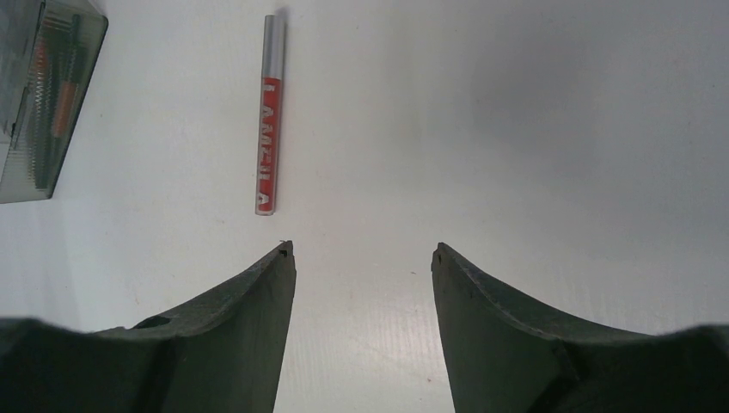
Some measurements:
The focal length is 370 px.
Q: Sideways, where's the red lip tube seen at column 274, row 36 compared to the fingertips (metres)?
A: 0.060 m left.
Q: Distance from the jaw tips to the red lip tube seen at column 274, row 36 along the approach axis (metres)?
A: 0.162 m.
